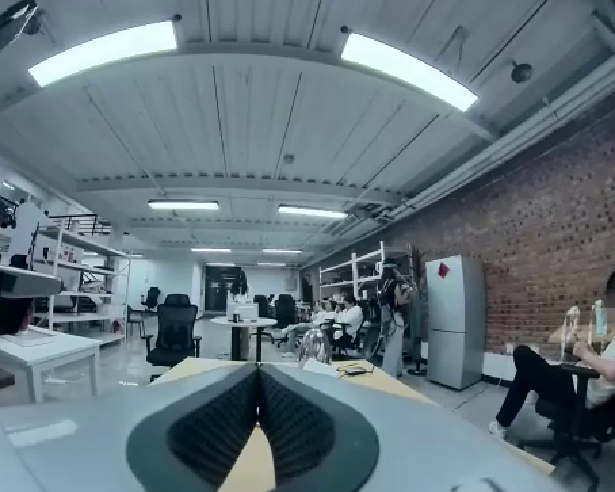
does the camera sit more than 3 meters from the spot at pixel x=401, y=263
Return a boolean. True
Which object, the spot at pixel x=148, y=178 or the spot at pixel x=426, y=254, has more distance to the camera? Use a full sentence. Depth comparison of the spot at pixel x=148, y=178 and the spot at pixel x=426, y=254: the farther is the spot at pixel x=426, y=254.
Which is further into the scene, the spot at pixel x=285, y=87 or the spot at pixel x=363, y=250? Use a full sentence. Out of the spot at pixel x=285, y=87 and the spot at pixel x=363, y=250, the one further from the camera is the spot at pixel x=363, y=250.
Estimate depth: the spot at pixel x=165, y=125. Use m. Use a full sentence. The depth of the spot at pixel x=165, y=125 is 1.7 meters.
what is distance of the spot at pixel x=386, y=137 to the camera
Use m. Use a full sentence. The spot at pixel x=386, y=137 lies at roughly 2.3 meters from the camera.
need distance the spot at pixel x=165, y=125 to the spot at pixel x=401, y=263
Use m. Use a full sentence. The actual distance between the spot at pixel x=165, y=125 and the spot at pixel x=401, y=263 is close to 4.1 meters.
